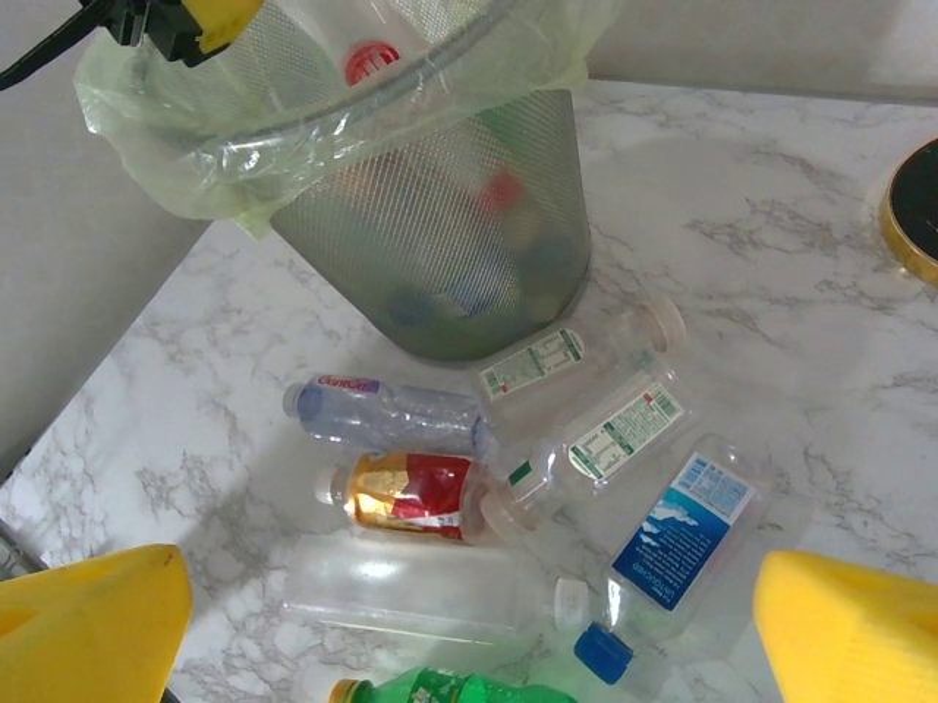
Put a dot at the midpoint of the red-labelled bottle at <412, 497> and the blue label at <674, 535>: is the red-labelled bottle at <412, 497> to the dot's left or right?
Left.
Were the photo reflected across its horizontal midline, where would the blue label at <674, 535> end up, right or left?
Right.
